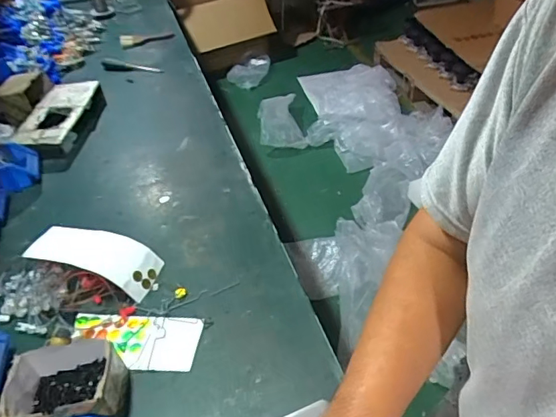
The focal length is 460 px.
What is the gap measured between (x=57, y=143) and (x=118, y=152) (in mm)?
171

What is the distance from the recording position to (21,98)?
1.510 meters

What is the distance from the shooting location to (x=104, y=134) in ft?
4.766

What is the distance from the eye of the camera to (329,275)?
5.948 ft

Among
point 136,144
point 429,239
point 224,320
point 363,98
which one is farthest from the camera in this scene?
point 363,98

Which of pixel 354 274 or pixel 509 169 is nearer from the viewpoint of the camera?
pixel 509 169

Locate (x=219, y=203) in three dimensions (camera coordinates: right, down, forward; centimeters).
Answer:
(-13.9, -1.2, 113.5)

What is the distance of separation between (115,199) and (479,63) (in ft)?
7.034

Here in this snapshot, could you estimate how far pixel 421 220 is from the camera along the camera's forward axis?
0.419m

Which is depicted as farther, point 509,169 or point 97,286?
point 97,286

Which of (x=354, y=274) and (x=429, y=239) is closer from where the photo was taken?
(x=429, y=239)

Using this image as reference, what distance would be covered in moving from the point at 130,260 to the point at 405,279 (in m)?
0.724

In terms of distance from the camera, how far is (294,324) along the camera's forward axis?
0.864 meters

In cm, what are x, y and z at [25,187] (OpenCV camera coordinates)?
(-64.2, -5.2, 127.2)

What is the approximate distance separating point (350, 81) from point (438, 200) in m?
2.532

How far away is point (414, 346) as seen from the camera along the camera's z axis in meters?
0.371

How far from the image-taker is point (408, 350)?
36.9 cm

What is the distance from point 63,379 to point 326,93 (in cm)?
218.8

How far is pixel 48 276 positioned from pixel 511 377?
3.039 feet

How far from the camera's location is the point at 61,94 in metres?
1.557

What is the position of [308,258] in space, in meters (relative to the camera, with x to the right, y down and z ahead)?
(0.127, 0.203, 1.862)

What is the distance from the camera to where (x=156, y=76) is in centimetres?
172.6

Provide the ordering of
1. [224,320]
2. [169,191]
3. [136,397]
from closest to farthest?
[136,397]
[224,320]
[169,191]
